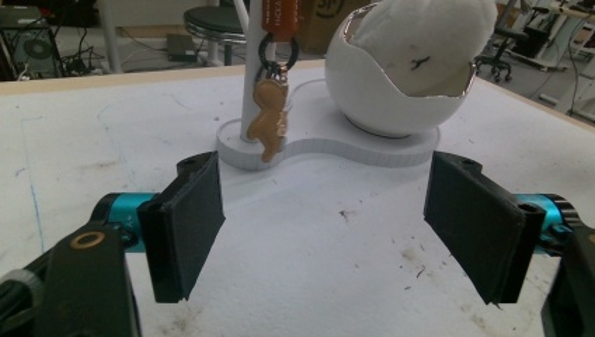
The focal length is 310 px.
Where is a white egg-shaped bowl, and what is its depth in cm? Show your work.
Position in the image: (395, 115)
Edges: (330, 44), (451, 115)
Span in the image = sqrt((451 - 330)^2 + (115 - 44)^2) = 140 px
Actual span ≈ 12.4 cm
Depth = focal length * actual span / span in the image = 310 * 12.4 / 140 = 27.5 cm
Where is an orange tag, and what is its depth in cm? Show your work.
Position in the image: (278, 16)
Edges: (263, 21), (296, 21)
Span in the image = 296 - 263 = 33 px
Actual span ≈ 2.1 cm
Depth = focal length * actual span / span in the image = 310 * 2.1 / 33 = 19.7 cm
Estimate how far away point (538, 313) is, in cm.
18.3
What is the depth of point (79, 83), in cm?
30.3
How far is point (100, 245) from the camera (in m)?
0.064
